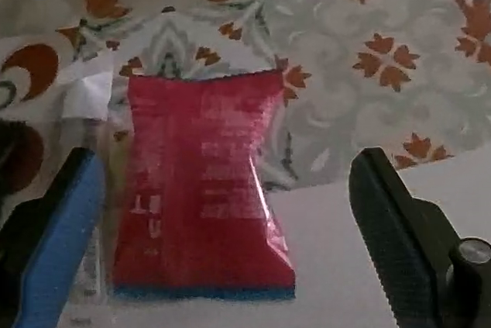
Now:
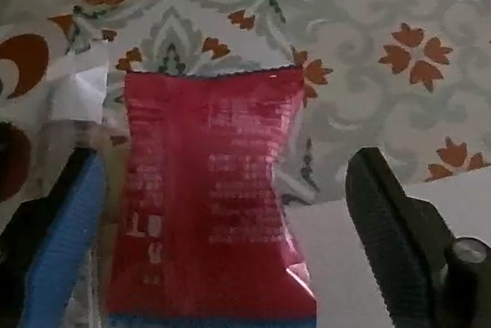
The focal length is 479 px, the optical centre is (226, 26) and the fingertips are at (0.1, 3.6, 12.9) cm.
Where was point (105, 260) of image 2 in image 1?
[110, 238]
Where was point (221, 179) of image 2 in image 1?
[211, 163]
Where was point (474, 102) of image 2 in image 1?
[438, 102]
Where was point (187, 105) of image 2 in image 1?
[182, 103]
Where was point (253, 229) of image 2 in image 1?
[238, 207]
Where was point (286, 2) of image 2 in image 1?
[270, 16]
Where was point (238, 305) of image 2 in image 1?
[225, 274]
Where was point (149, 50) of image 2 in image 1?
[149, 58]
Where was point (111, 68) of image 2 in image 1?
[115, 74]
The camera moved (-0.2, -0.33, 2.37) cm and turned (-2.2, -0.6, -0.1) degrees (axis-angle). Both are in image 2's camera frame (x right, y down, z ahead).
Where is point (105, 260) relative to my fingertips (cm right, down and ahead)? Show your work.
In image 1: (110, 238)
Lens distortion: too large to triangulate
Depth by eye ≈ 12.1 cm
Right of the camera ≈ -3.4 cm
Down from the camera ≈ 6.6 cm
Offset = (right, down, depth) − fingertips = (-3.4, 6.6, 12.1) − (0.1, 3.6, 12.9) = (-3.5, 3.0, -0.8) cm
Is that point where the fingertips would close? no
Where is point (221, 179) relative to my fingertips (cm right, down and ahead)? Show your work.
In image 1: (211, 163)
Lens distortion: small
With the camera's turn undone = (211, 163) rotated by (2.2, 0.6, 0.1) degrees = (216, 143)
Parallax in y = 143 − 179 = -36 px
Pixels from centre = 143 − 26 = 117 px
Depth = (focal length × move down − pixels from centre × move ahead) ÷ parallax = (479 × (-0.33) − 117 × 2.37) ÷ (-36) = (-158.07 − 277.29) ÷ (-36) = -435.36 ÷ (-36) = 12.1 cm
Right of the camera = (x − centre x) × depth ÷ focal length = (221 − 226) × 12.1 ÷ 479 = -0.1 cm
Down from the camera = (y − centre y) × depth ÷ focal length = (179 − 26) × 12.1 ÷ 479 = 3.9 cm
Offset = (right, down, depth) − fingertips = (-0.1, 3.9, 12.1) − (0.1, 3.6, 12.9) = (-0.2, 0.3, -0.8) cm
Is that point where the fingertips would close? yes
